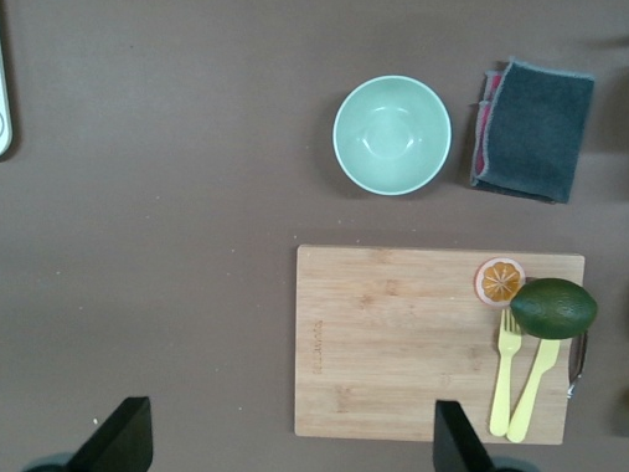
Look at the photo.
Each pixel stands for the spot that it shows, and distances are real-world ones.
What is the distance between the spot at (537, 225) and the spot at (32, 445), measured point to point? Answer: 27.3 in
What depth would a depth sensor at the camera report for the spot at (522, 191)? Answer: 20.3 in
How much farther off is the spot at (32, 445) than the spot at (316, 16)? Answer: 4.2 in
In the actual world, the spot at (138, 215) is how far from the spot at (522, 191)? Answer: 17.3 in
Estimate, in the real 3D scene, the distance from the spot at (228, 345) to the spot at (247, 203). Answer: 7.0 in
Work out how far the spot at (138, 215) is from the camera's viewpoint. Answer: 22.6 in
